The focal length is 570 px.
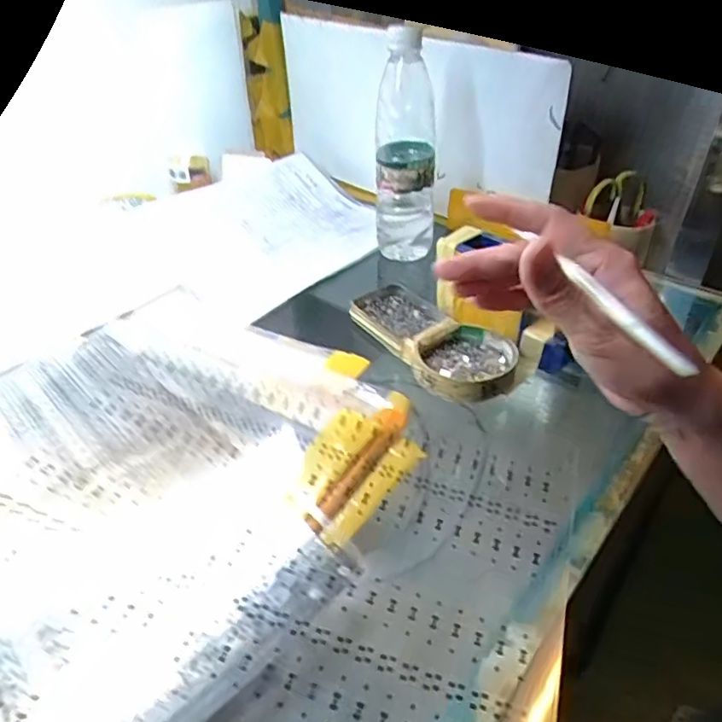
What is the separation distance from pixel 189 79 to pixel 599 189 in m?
0.571

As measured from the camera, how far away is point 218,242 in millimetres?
696

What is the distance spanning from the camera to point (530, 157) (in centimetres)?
65.1

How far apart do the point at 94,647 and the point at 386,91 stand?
1.774 feet

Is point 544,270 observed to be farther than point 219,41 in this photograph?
No

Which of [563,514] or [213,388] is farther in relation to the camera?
[213,388]

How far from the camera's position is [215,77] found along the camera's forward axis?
795 millimetres

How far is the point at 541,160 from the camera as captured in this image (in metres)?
0.642

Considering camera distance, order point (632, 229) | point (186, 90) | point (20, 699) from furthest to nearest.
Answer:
point (186, 90)
point (632, 229)
point (20, 699)

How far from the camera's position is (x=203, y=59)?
0.784m

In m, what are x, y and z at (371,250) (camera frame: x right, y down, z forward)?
(0.012, -0.129, 0.670)

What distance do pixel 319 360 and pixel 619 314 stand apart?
260 millimetres

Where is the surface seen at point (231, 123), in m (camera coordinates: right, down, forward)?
(-0.185, -0.340, 0.818)

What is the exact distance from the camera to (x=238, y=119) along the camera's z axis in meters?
0.819

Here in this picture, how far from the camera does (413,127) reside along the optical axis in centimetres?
61.8

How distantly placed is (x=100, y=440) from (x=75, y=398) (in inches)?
2.20

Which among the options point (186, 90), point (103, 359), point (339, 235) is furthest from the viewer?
point (186, 90)

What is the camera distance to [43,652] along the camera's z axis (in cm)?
27.2

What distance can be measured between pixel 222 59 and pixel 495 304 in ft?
2.080

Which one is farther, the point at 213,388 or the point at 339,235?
the point at 339,235

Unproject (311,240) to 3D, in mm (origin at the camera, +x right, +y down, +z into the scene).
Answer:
(-62, -153, 726)

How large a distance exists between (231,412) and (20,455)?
0.145 meters

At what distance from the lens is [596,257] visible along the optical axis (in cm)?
27.9
